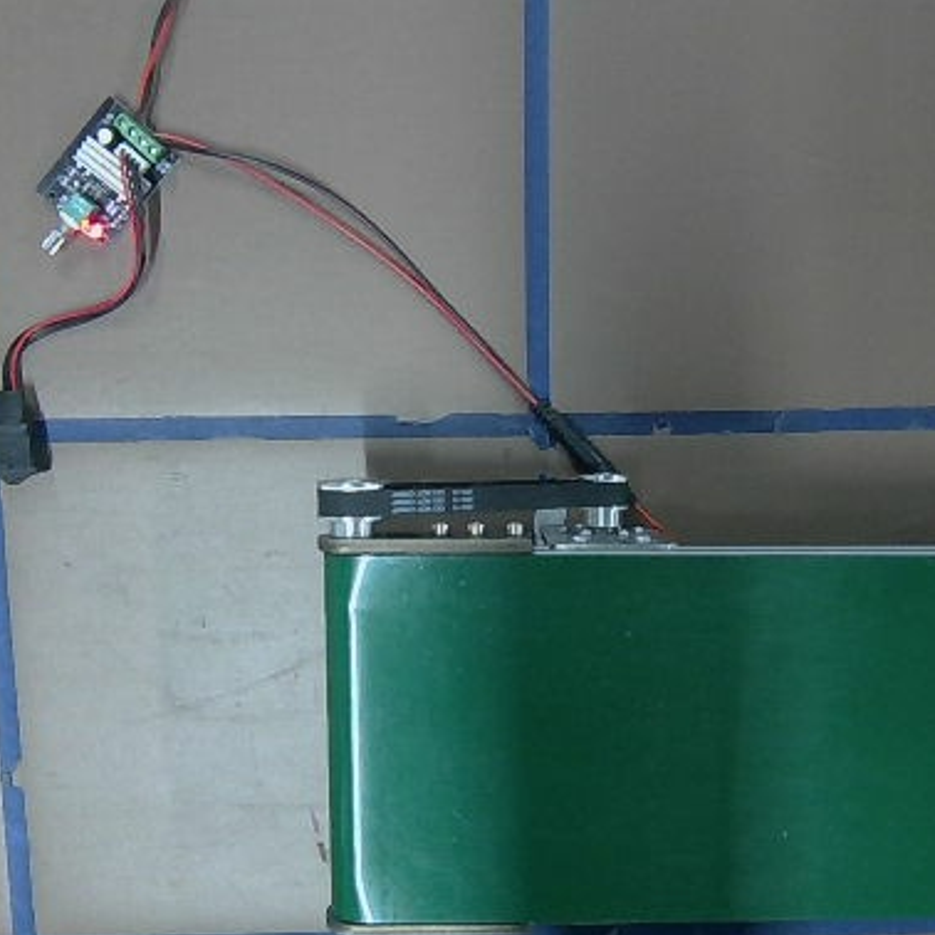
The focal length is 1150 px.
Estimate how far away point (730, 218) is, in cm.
48.5
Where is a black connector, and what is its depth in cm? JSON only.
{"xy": [16, 434], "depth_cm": 47.6}
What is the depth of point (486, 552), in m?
0.430
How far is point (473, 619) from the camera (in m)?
0.435
